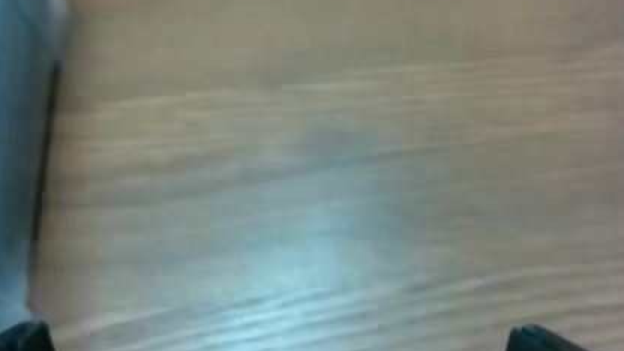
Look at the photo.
Find the depth of the point at <431, 149>. Use cm. Format: JSON Answer: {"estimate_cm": 35.7}
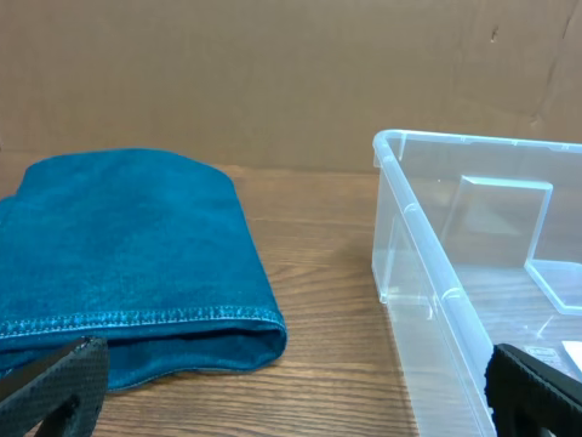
Find the depth of the point at <96, 364>. Use cm. Format: JSON Answer: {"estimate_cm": 9.2}
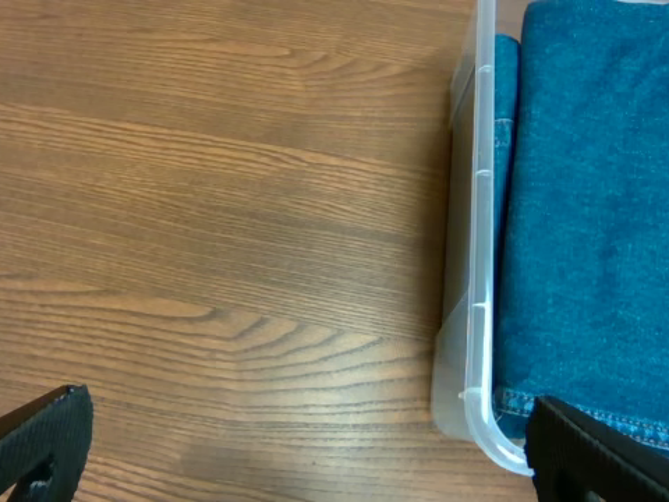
Find the depth of the point at <489, 427>. Use cm. Format: JSON Answer: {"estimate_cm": 22.3}
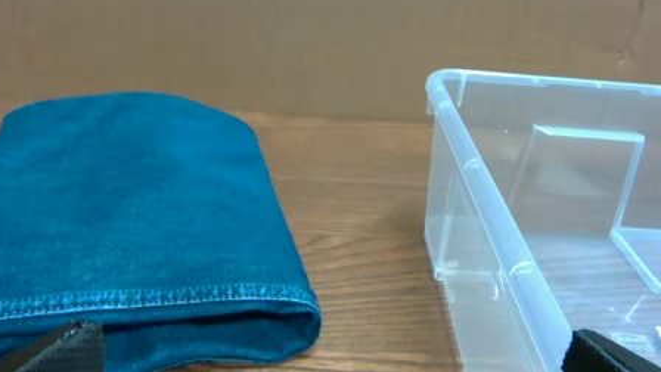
Find the depth of the point at <248, 161>. Use cm. Format: JSON Answer: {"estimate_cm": 43.2}
